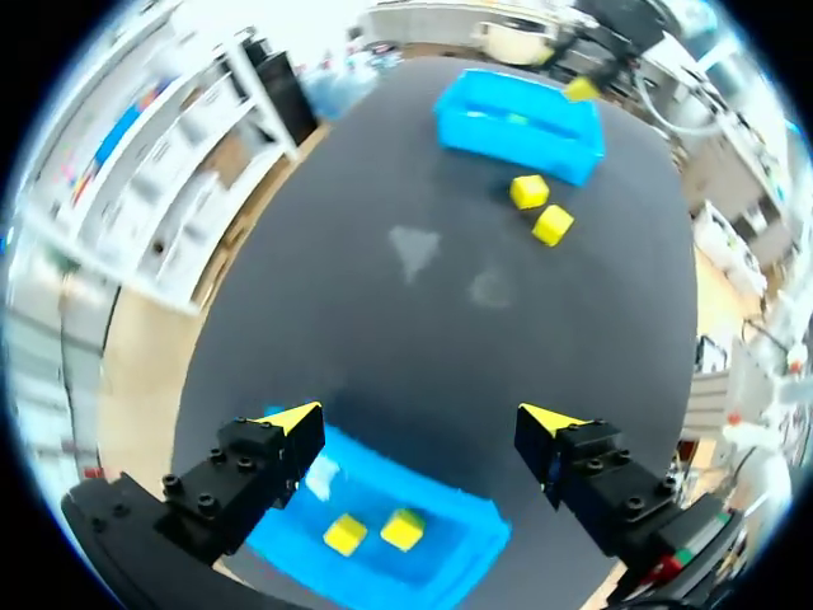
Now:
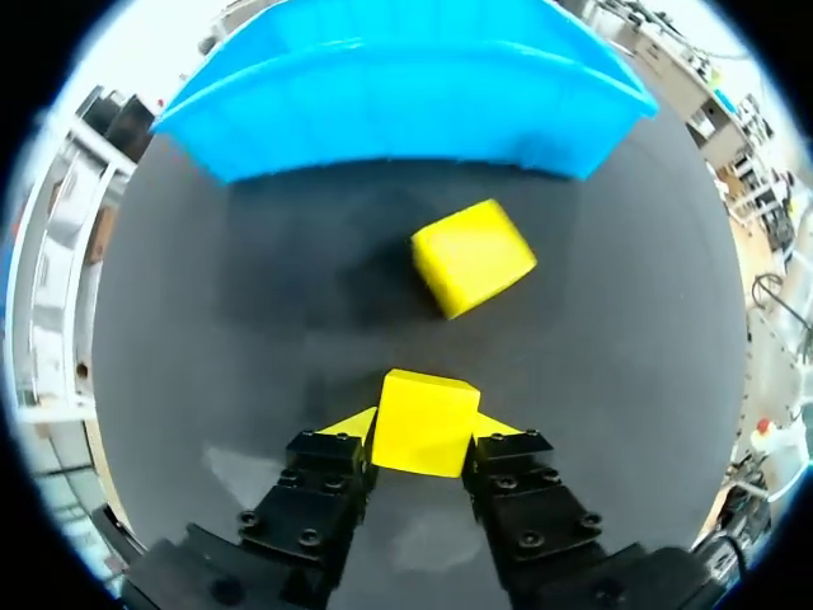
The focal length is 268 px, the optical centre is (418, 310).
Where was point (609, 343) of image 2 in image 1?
[578, 239]
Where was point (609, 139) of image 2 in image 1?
[585, 168]
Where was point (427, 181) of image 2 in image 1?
[520, 172]
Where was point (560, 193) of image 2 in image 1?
[569, 189]
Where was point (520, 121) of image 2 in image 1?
[553, 158]
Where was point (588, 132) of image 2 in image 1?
[577, 165]
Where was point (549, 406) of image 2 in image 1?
[550, 246]
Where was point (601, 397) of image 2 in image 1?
[574, 255]
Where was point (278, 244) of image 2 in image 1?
[464, 173]
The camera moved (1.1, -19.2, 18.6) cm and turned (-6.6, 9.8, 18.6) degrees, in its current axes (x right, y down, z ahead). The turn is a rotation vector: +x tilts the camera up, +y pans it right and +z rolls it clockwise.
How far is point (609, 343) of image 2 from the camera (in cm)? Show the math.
In image 1: (578, 239)
Lens distortion: too large to triangulate
Depth ~ 11.1 cm
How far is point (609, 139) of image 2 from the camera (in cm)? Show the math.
In image 1: (585, 168)
Lens distortion: too large to triangulate
Depth ~ 8.1 cm
